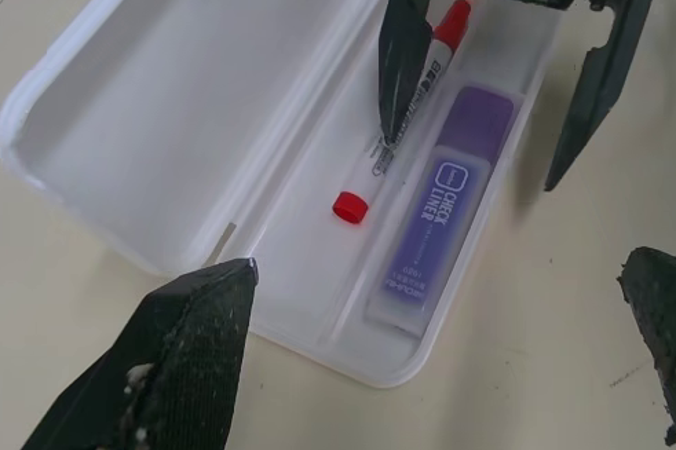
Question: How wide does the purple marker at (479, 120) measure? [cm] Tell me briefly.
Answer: The purple marker at (479, 120) is roughly 2.4 centimeters across.

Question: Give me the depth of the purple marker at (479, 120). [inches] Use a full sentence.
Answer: From where the picture was taken, the purple marker at (479, 120) is about 9.0 inches away.

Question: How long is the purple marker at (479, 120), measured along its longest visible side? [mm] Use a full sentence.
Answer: The length of the purple marker at (479, 120) is about 109 millimeters.

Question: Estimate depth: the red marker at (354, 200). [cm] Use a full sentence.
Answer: The estimated depth of the red marker at (354, 200) from the camera is 22.6 centimeters.

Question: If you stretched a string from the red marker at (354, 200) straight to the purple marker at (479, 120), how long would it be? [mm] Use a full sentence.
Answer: The 3D distance between the red marker at (354, 200) and the purple marker at (479, 120) comes to 62 millimeters.

